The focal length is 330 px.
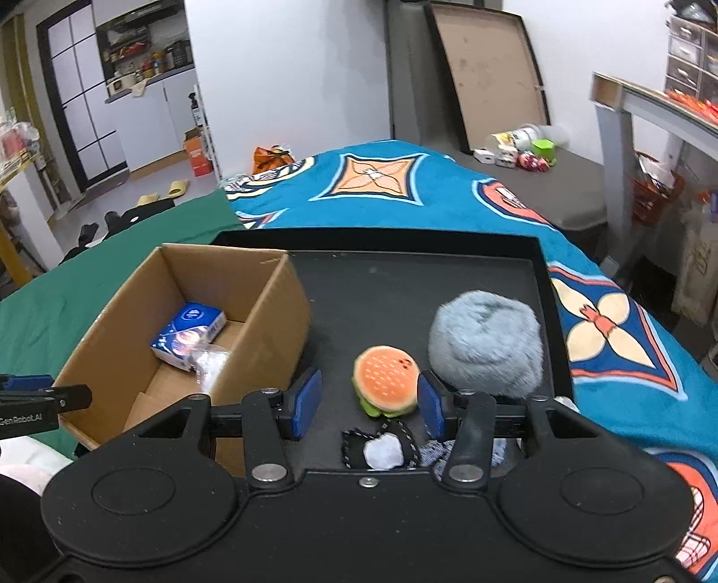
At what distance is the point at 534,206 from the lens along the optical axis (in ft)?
1.696

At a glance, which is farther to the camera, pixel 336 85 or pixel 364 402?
pixel 336 85

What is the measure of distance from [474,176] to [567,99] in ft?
1.717

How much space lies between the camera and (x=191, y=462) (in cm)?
5.4

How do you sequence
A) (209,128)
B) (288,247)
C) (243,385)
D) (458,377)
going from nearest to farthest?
1. (243,385)
2. (458,377)
3. (288,247)
4. (209,128)

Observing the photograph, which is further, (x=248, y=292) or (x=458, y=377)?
(x=248, y=292)

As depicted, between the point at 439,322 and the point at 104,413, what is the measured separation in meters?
0.302

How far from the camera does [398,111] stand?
5.096ft

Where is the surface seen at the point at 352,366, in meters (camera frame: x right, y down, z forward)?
(-0.014, 0.064, 0.294)

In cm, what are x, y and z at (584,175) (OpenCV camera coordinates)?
(50.6, -28.2, 63.0)

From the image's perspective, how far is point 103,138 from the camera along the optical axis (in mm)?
2073

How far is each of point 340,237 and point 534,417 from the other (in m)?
0.348

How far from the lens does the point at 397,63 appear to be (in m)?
1.346

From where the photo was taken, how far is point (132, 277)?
25.2 cm

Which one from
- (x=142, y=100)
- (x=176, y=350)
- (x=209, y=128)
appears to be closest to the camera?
(x=176, y=350)

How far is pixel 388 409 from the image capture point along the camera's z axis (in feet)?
0.775

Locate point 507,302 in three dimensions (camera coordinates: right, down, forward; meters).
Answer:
(0.109, 0.006, 0.247)

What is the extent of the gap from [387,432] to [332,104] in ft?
5.277

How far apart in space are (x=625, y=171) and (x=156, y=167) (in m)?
2.895

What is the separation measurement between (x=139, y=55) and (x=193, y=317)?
3.042m

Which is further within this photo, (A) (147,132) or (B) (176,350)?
(A) (147,132)

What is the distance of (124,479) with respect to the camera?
4.4 cm

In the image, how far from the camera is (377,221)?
0.469 metres
